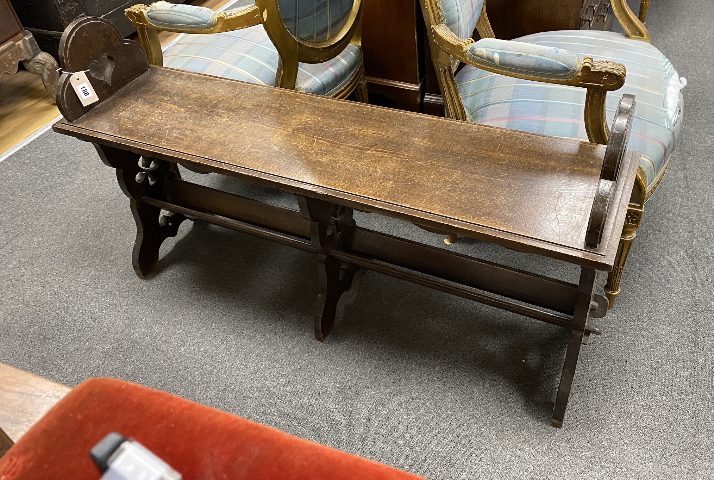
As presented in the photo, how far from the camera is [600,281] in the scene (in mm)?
1683

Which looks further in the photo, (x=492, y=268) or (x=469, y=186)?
(x=492, y=268)

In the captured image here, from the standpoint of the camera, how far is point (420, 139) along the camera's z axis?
1.28 m

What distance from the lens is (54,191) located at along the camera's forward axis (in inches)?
87.8

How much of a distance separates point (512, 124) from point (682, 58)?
1.61 metres

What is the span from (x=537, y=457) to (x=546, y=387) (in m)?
0.20

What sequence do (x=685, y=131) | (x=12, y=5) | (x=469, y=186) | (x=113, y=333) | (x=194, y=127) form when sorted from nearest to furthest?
(x=469, y=186)
(x=194, y=127)
(x=113, y=333)
(x=685, y=131)
(x=12, y=5)

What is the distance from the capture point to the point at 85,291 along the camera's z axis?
183 centimetres

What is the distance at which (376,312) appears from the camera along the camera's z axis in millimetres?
1678

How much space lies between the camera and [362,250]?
62.3 inches

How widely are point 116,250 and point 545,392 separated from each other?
1491 millimetres

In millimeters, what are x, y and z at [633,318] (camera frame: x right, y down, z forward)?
(784, 223, 1564)

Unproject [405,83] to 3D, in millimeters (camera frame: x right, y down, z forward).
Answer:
(172, -560, 1975)

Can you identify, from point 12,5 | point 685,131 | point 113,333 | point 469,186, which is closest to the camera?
point 469,186

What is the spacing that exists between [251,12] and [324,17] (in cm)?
22

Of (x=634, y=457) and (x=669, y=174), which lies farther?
(x=669, y=174)

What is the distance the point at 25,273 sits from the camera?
1.90 m

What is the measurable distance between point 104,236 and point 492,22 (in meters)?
1.60

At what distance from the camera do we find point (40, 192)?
2.23m

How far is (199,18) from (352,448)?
1205mm

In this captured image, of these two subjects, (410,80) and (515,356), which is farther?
(410,80)

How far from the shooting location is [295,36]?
1.54 metres

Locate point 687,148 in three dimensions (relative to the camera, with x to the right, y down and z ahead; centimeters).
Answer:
(124, -34, 207)
